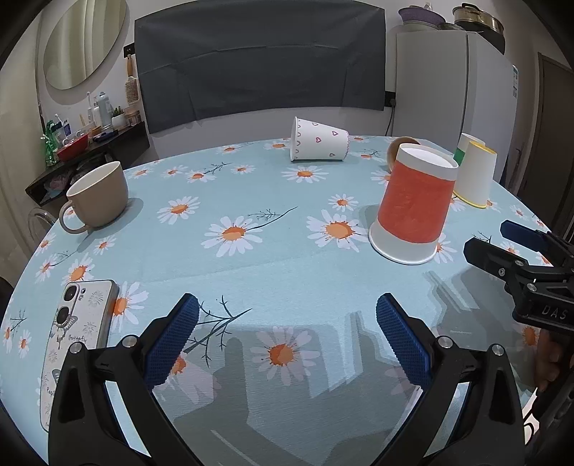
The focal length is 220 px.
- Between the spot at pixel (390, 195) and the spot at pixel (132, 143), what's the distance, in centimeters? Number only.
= 93.9
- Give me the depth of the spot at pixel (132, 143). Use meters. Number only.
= 0.682
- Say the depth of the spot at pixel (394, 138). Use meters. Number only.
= 0.515
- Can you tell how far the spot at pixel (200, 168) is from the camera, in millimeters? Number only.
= 362
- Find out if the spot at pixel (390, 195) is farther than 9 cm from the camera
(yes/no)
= yes
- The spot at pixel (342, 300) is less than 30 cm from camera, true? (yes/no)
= yes
